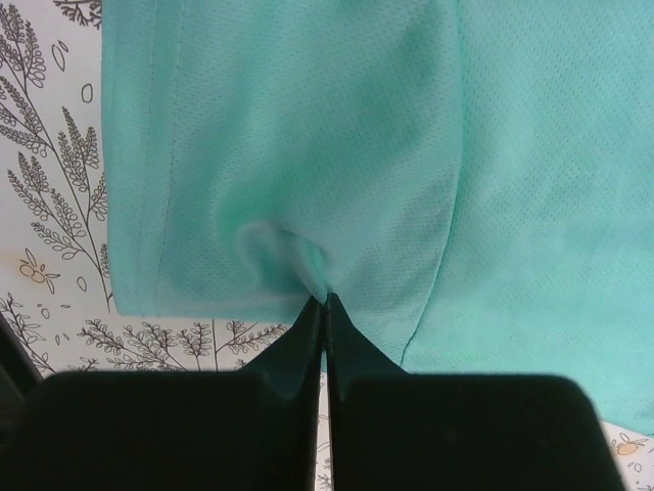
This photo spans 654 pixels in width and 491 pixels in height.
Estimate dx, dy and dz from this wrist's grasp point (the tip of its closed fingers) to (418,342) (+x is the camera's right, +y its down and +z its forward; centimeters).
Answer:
(3.7, 1.7, 0.9)

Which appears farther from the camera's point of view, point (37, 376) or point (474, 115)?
point (37, 376)

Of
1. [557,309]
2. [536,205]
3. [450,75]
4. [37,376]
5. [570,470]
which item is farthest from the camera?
[37,376]

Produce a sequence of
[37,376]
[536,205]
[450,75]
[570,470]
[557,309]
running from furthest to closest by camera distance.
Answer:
[37,376] > [557,309] > [536,205] > [450,75] > [570,470]

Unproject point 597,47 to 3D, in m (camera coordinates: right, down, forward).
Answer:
(0.071, -0.053, 0.105)

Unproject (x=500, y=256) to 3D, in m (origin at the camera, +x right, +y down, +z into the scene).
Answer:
(0.059, 0.002, 0.137)

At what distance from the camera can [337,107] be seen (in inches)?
4.48

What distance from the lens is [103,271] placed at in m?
0.144

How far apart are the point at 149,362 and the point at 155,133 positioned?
0.328 feet

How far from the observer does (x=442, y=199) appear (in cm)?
12.7

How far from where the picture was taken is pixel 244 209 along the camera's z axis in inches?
5.08

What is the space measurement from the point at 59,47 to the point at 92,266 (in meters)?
0.072

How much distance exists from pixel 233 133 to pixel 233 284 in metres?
0.053

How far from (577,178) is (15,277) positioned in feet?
0.642

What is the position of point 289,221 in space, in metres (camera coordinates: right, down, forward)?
(-0.012, -0.009, 0.131)

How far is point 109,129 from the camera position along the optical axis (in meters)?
0.116

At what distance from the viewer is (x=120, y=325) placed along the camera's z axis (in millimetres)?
158

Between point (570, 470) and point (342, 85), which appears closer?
point (570, 470)

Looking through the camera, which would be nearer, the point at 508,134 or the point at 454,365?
the point at 508,134

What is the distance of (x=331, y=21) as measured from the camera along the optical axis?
0.335 feet

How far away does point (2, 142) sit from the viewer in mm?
118

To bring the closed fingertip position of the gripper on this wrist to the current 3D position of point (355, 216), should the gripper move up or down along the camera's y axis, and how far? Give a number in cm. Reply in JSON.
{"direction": "up", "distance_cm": 3.0}

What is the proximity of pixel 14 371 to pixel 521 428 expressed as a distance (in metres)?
0.210

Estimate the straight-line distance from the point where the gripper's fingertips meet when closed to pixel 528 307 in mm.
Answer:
77

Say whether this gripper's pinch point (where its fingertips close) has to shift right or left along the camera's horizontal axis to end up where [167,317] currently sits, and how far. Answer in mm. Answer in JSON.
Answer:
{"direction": "left", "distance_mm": 61}

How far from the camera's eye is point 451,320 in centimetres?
15.3

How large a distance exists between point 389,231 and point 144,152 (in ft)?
0.262
